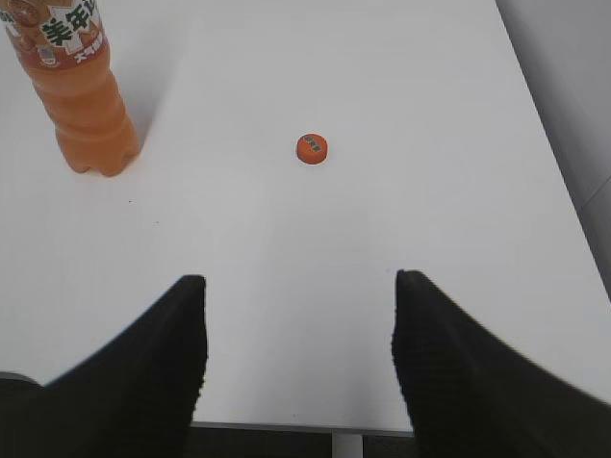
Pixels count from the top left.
Tell me the distance from the viewpoint to the bottle at pixel column 80, row 105. [mm] A rough figure will do.
=> 325 millimetres
quick q: the cap at pixel column 313, row 148 under 900 millimetres from the cam? True or false?
=> true
How far would I have to move to get from the point at column 434, row 256 to the bottle at pixel column 80, row 105 in a straight line in mm? A rough figure will do.
=> 288 millimetres
Give me the range from the camera to the point at column 91, row 68. [mm] A rough figure will do.
=> 309 millimetres
Looking at this photo, is the point at column 122, row 126 farther from the camera than the point at column 289, row 420? True or false?
=> true
What's the camera depth reading for the point at column 200, row 53 in mm? A rough figure will do.
=> 506 millimetres
Which sits closer to the camera, the point at column 434, row 256 or the point at column 412, row 38, in this frame?
=> the point at column 434, row 256
The cap at pixel column 313, row 148 and the point at column 412, row 38: distance in mm? A rough figure will do.
=> 233 millimetres
